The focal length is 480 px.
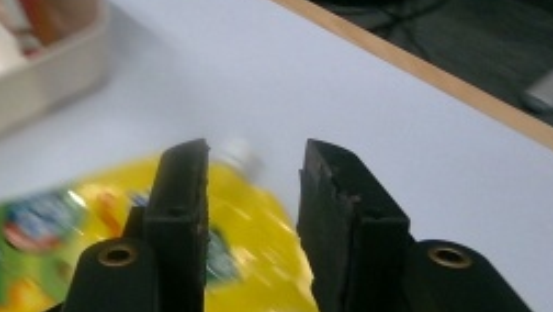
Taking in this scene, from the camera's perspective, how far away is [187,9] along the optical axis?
405 mm

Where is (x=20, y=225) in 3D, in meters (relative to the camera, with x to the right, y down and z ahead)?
(-0.129, 0.035, 0.225)

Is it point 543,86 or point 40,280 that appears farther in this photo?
point 543,86

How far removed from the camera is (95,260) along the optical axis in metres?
0.07

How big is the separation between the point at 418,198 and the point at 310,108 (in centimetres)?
9.2

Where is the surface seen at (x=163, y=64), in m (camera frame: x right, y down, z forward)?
(-0.086, -0.069, 0.352)

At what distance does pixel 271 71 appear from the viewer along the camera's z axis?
1.159 feet

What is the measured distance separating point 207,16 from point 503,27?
140.3 centimetres

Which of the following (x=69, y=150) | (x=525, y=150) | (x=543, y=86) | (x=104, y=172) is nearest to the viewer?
(x=104, y=172)

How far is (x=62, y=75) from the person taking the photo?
293 millimetres

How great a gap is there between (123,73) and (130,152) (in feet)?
0.27

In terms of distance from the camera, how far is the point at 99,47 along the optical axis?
303 mm

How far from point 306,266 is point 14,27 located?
0.691 feet

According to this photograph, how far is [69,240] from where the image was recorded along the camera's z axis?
0.725 feet

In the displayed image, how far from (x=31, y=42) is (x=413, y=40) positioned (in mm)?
1367

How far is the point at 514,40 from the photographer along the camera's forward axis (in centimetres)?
151.5

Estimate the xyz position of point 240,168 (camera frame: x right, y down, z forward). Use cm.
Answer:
(-2.1, 0.7, 27.1)

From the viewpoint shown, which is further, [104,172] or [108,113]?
[108,113]

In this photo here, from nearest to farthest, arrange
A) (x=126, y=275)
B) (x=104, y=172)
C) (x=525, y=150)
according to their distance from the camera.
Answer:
(x=126, y=275) → (x=104, y=172) → (x=525, y=150)

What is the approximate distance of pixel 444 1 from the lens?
1.65 meters

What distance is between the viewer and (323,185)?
0.09 meters

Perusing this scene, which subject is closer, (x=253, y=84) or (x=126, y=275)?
(x=126, y=275)

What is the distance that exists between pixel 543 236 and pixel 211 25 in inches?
10.69
